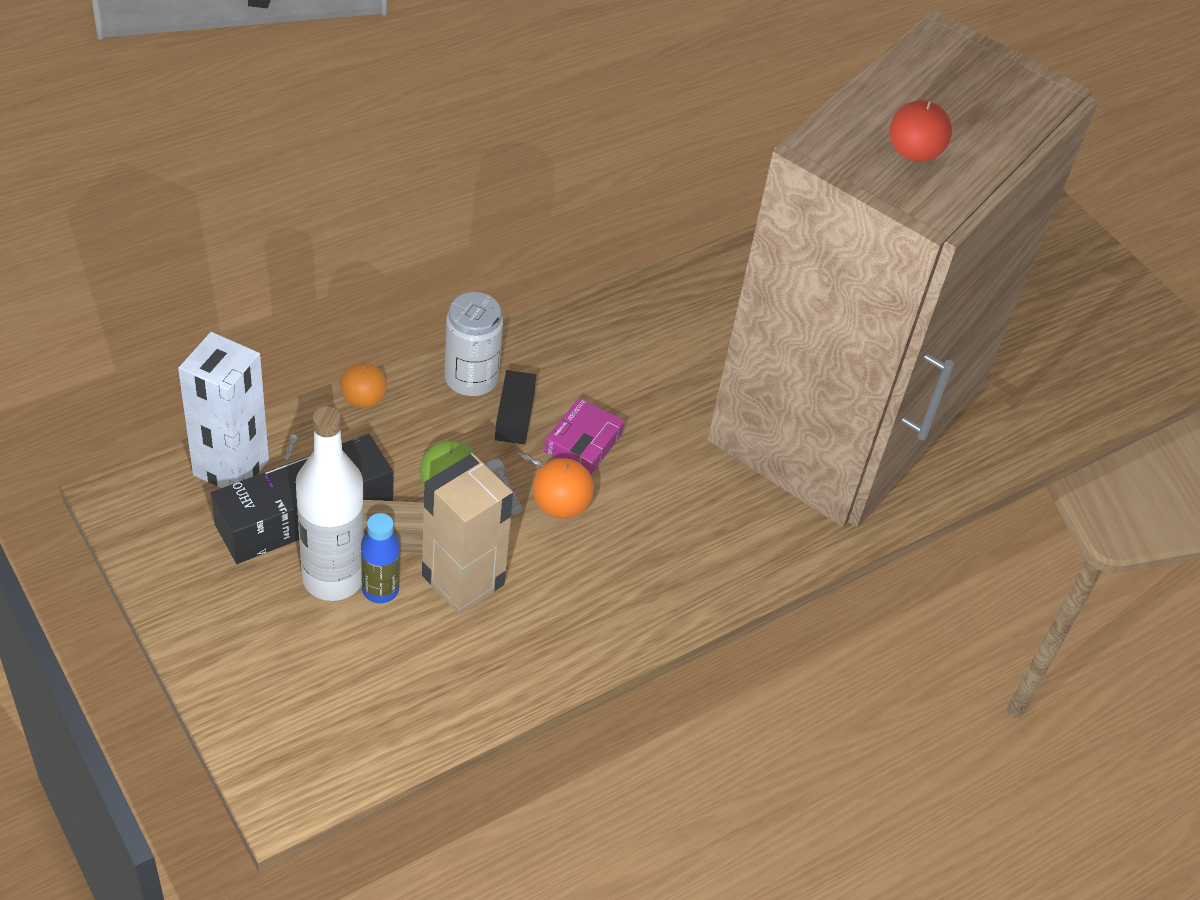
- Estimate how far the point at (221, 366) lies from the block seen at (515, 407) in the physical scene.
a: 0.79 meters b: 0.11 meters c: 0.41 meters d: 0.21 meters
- c: 0.41 meters
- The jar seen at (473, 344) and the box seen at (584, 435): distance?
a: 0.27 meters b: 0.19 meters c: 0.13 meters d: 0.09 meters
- b: 0.19 meters
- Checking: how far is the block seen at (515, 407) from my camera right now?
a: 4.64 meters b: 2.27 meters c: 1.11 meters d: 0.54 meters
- b: 2.27 meters
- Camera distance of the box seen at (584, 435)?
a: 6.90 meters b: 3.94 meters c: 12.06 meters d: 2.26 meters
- d: 2.26 meters
